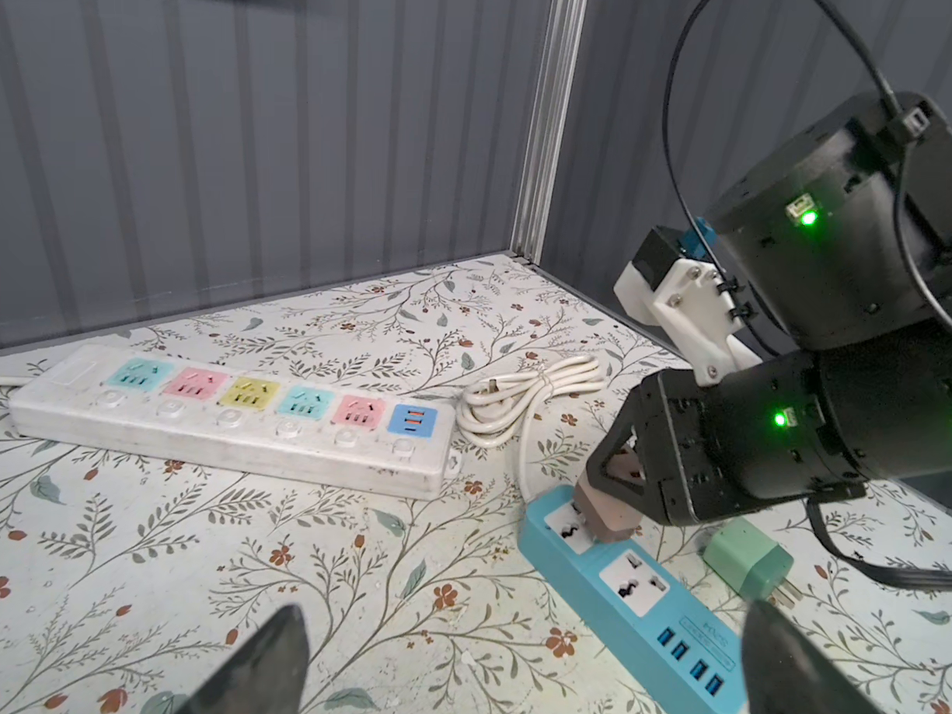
**Would an arrow drawn from the gripper pointing toward the pale green cube adapter aim to the left or right?**
Right

**In a list sorted by increasing x-coordinate, would an object exactly at the image centre come before or after the pale green cube adapter?**
Before

**Sweeping sideways from the photo's centre, which direction gets you to the edge without ever passing the blue power strip, right or left?**
Left

